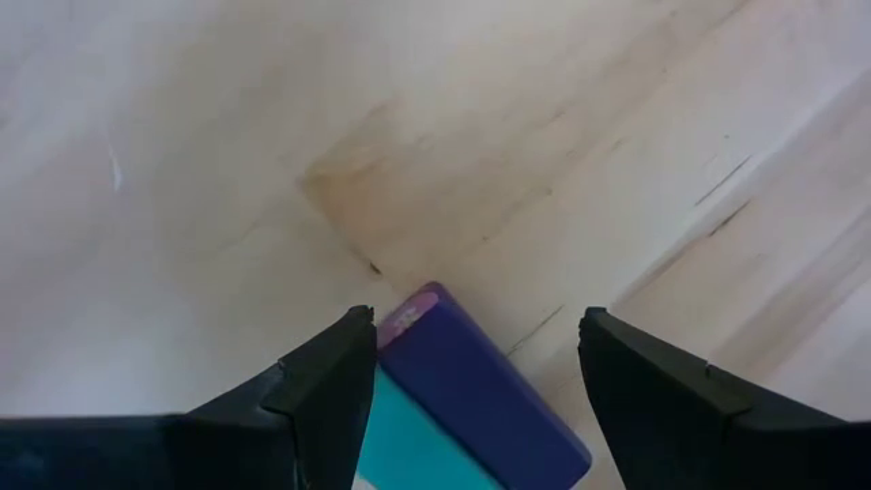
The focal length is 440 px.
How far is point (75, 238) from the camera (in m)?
0.10
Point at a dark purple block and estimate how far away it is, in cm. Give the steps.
Location: (442, 361)
Edge pixels: (447, 430), (514, 370)
Apparent size = sqrt((514 - 447)^2 + (430 - 370)^2) = 90 px
True size ≈ 2.4 cm
Depth = focal length * true size / apparent size = 440 * 2.4 / 90 = 11.7 cm
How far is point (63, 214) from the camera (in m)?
0.10
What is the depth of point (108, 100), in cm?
9.6
